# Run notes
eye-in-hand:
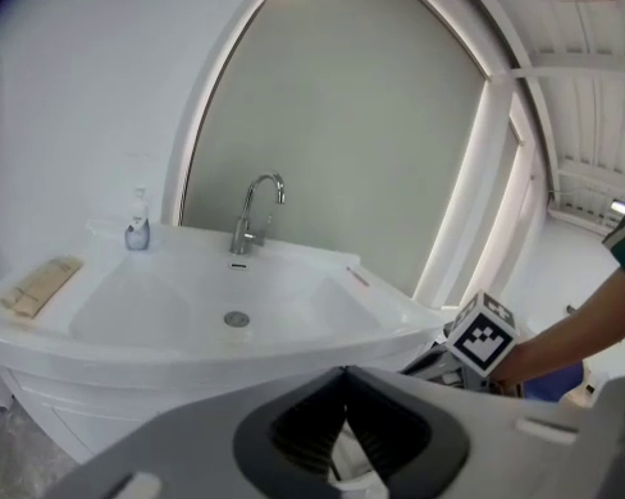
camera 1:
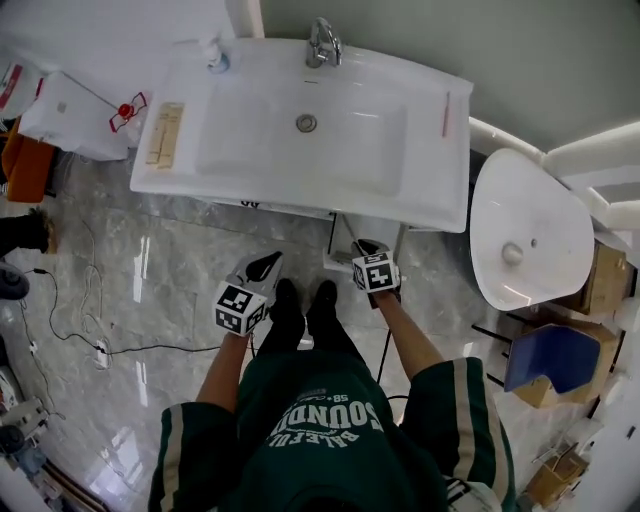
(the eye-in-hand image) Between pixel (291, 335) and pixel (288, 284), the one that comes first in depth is pixel (291, 335).
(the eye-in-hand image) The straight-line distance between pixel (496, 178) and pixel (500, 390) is 219 cm.
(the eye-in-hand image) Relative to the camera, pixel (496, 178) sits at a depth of 138 cm.
